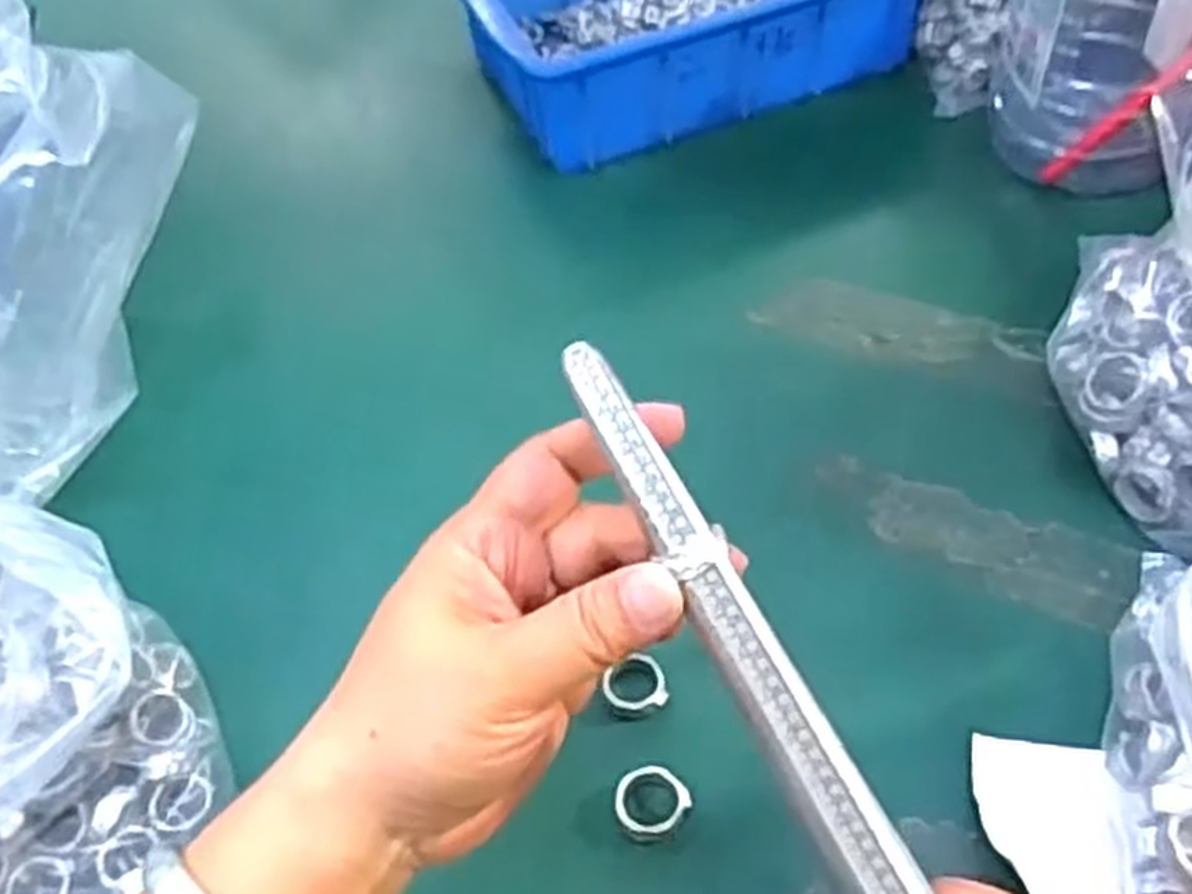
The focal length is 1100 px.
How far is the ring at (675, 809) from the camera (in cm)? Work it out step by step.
Edge pixels: (612, 803), (693, 803)
Real size ≈ 2.7 cm
Size in the image = 693 − 612 = 81 px
Distance from the camera = focal length × real size ÷ size in the image = 1100 × 2.7 ÷ 81 = 36.7 cm
